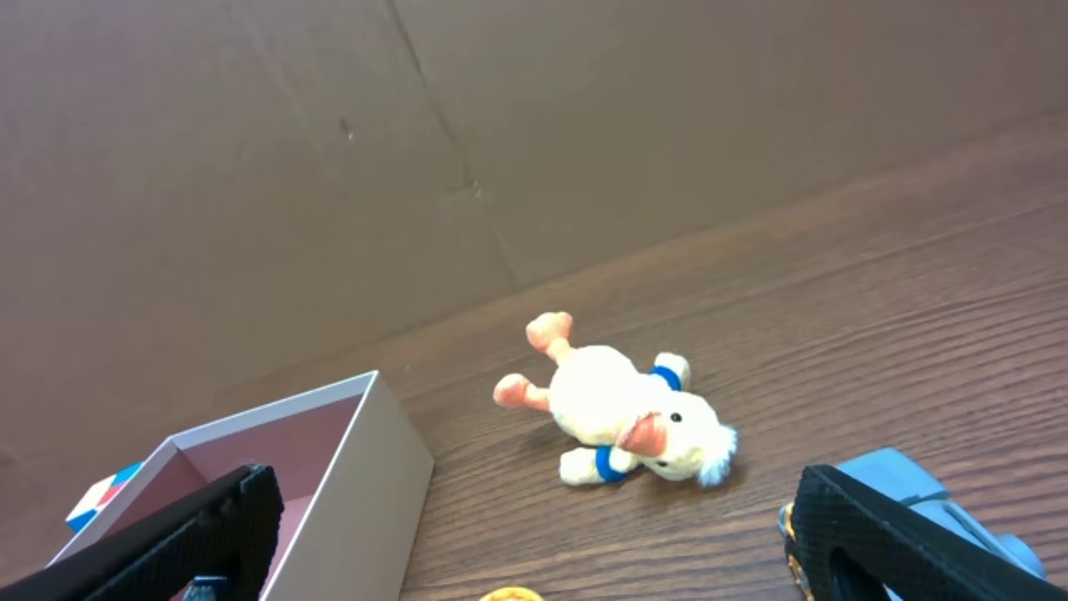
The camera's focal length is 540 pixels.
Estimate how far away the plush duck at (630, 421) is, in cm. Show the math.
True size ≈ 15.3 cm
Edges: (506, 375), (731, 459)
Apparent size = sqrt((731 - 506)^2 + (459 - 375)^2) = 240 px
Distance = focal length * true size / apparent size = 540 * 15.3 / 240 = 34.4 cm
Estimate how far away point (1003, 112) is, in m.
0.532
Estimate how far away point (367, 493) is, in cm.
32.5
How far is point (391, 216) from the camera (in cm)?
61.0
